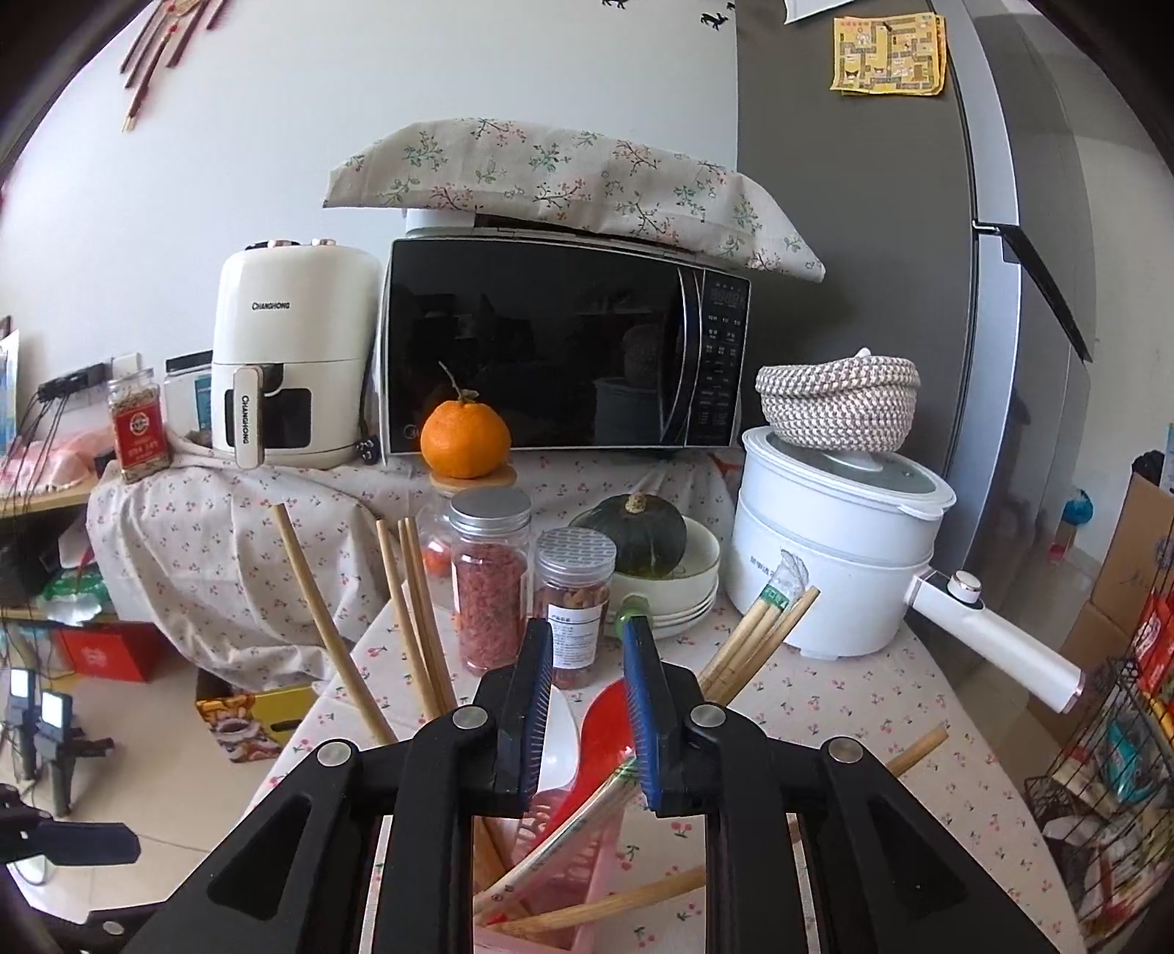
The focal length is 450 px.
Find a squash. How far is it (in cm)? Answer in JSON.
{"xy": [646, 528], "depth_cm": 40.0}
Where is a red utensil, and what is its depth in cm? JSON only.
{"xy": [605, 737], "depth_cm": 14.2}
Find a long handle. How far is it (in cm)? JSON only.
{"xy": [312, 594], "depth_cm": 11.6}
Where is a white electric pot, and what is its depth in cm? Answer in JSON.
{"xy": [862, 518], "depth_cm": 31.7}
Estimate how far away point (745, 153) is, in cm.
66.9
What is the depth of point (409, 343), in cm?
42.3
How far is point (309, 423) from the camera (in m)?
0.47
